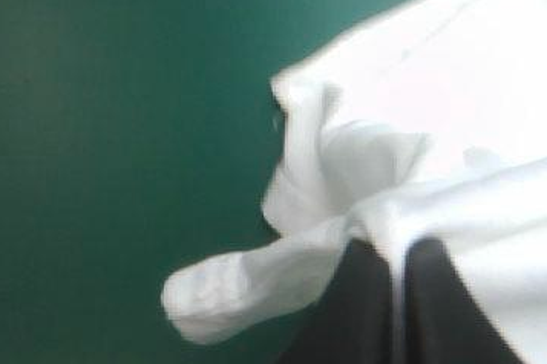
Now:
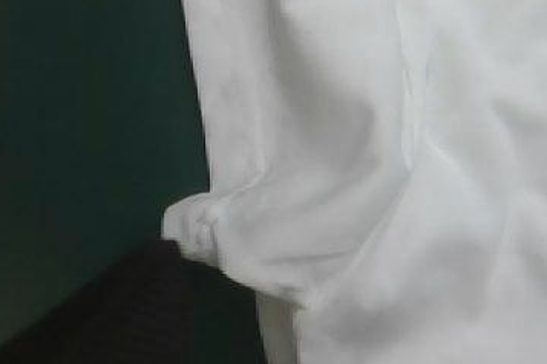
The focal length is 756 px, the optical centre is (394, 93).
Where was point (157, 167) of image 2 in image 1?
out of view
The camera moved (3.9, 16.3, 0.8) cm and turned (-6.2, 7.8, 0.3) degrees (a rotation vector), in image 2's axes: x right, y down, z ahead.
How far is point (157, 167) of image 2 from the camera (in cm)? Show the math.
Match in image 1: out of view, so can't triangulate
Depth by eye ≈ 27.5 cm
